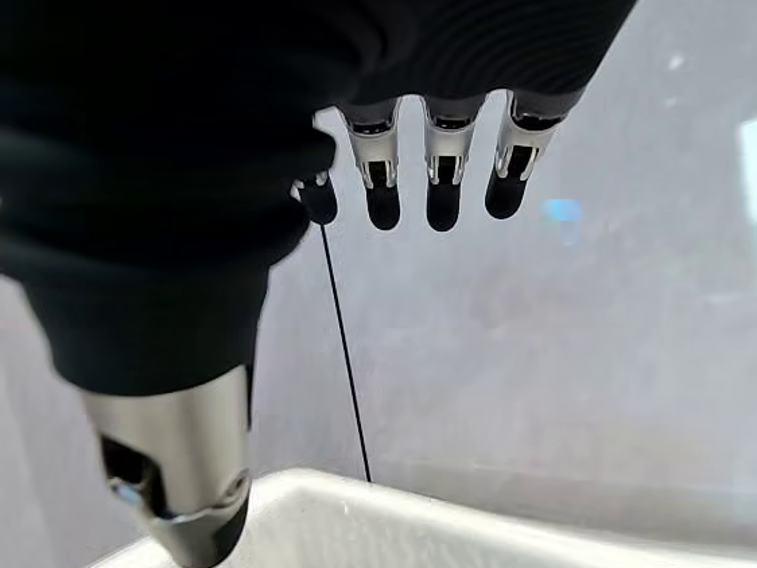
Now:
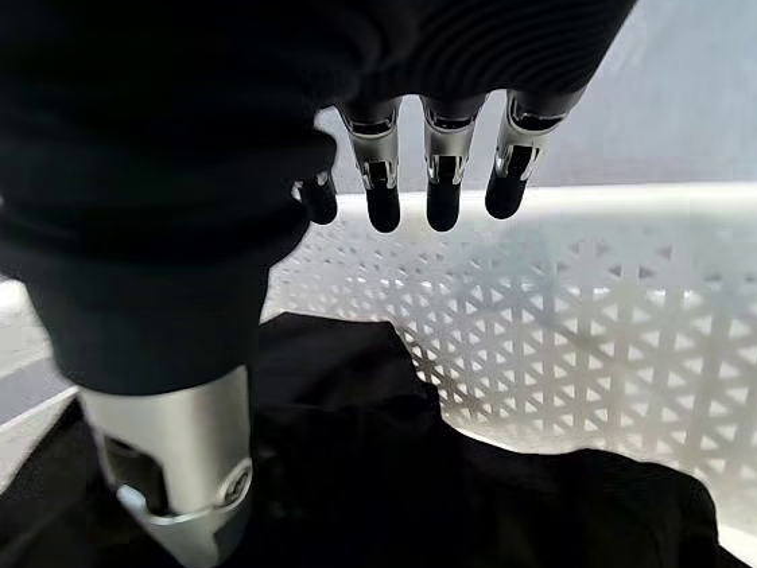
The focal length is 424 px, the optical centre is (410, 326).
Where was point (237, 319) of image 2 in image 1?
on the gripper
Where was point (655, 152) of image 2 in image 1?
[648, 424]
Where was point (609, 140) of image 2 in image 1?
[605, 410]
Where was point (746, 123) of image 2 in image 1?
[724, 406]
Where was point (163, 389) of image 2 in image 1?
on the gripper
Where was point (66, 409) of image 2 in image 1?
out of view
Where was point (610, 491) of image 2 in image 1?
out of view
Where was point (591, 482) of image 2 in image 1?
out of view
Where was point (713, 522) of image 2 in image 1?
out of view
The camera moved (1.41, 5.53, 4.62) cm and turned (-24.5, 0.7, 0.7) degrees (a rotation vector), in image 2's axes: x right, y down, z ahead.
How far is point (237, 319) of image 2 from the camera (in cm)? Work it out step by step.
Match in image 1: it moves with the camera, so can't triangulate
Depth ~ 6.5 cm
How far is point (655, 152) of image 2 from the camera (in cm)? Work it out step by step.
Match in image 1: (648, 424)
Lens distortion: small
With the camera's turn undone = (648, 424) rotated by (24.5, -0.7, -0.7) degrees = (640, 237)
Parallax in y = 237 - 152 = 85 px
Pixels from centre = 237 - 326 = -89 px
Depth = (focal length * move down - pixels from centre * move ahead) / parallax = (424 * 5.53 - (-89) * 4.62) / 85 = (2344.72 - (-411.18)) / 85 = 2755.9 / 85 = 32.4 cm
